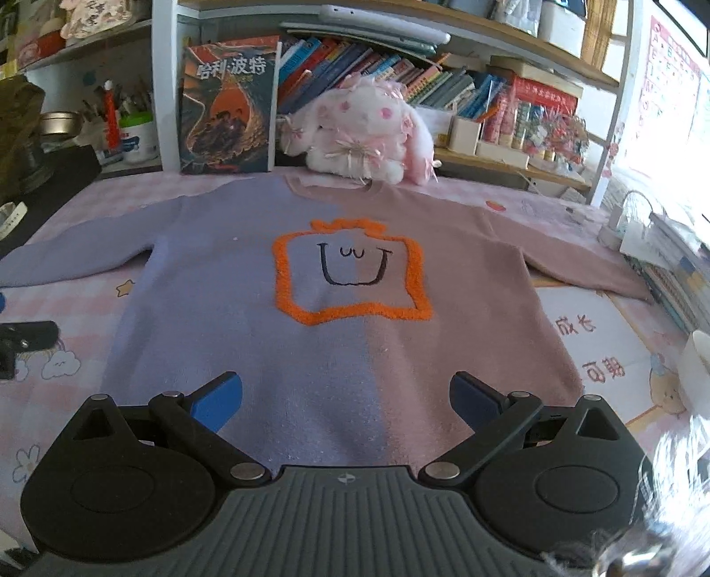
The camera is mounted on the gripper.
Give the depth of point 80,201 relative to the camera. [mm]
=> Approximately 423 millimeters
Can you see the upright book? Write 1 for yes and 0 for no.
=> 1
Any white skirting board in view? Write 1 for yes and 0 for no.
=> 0
